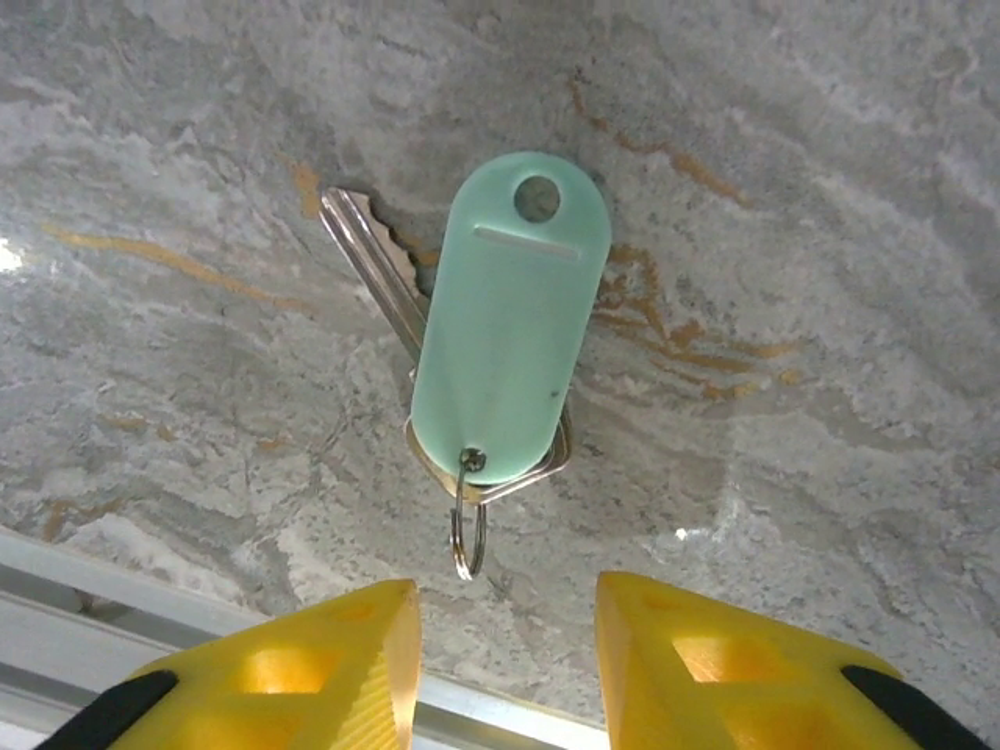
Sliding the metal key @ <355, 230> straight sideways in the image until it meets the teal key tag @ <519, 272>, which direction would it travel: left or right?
right
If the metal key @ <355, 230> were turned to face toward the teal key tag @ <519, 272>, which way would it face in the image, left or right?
right
